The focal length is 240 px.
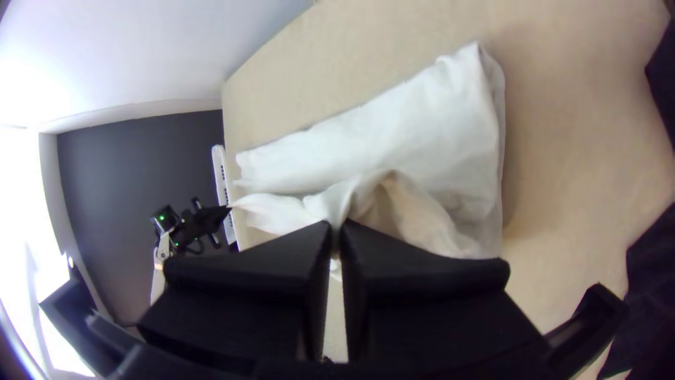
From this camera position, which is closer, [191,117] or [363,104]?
[363,104]

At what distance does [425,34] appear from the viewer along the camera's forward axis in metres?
0.177

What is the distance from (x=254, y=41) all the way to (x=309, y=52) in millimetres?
266

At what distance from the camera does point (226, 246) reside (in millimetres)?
1228

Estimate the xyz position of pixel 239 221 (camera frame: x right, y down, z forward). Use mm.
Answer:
(-359, 218, 811)

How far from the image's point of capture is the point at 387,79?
0.719 ft

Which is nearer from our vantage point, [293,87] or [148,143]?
[293,87]

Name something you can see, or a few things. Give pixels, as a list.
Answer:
- t-shirt (429, 140)

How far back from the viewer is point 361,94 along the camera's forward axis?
0.819 feet

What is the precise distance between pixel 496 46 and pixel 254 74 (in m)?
0.483

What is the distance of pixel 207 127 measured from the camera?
1560 mm

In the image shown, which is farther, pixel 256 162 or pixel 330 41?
pixel 256 162

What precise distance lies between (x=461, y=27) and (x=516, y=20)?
0.155ft

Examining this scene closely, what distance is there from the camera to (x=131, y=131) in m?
1.226

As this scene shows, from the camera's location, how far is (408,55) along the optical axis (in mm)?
195

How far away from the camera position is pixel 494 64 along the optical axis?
128 mm

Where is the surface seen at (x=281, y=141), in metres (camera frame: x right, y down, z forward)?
(-0.092, -0.033, 0.386)

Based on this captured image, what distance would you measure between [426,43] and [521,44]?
0.083 metres
